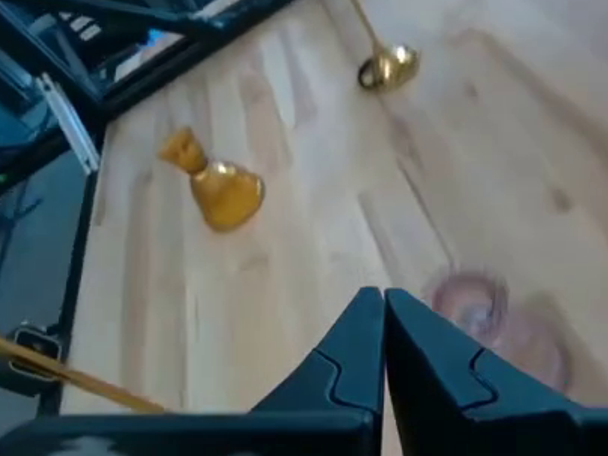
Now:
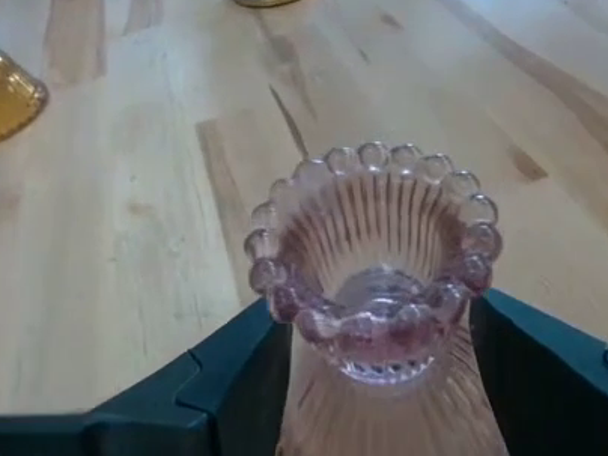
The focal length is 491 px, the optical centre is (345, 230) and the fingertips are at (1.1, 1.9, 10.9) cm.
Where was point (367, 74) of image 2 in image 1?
[458, 141]
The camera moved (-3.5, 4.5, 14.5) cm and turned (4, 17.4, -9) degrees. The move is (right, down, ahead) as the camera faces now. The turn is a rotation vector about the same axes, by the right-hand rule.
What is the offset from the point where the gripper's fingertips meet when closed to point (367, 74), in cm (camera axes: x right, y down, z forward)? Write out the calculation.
Same point in image 1: (458, 141)
Lens distortion: small
Without the rotation = (458, 141) rotated by (-4, -17.4, 9) degrees = (316, 185)
Shift in y = 185 - 74 = 111 px
Pixels from centre = 185 - 230 = -45 px
Depth = (focal length × move down - pixels from centre × move ahead) / shift = (491 × 4.5 - (-45) × 14.5) / 111 = (2209.5 - (-652.5)) / 111 = 2862 / 111 = 25.8 cm
Right of the camera = (x - centre x) × depth / focal length = (367 - 345) × 25.8 / 491 = 1.2 cm
Down from the camera = (y - centre y) × depth / focal length = (74 - 230) × 25.8 / 491 = -8.2 cm
Offset = (right, down, depth) - fingertips = (1.2, -8.2, 25.8) - (1.1, 1.9, 10.9) = (0.1, -10.1, 14.9) cm
Would the fingertips close on that exact spot? no
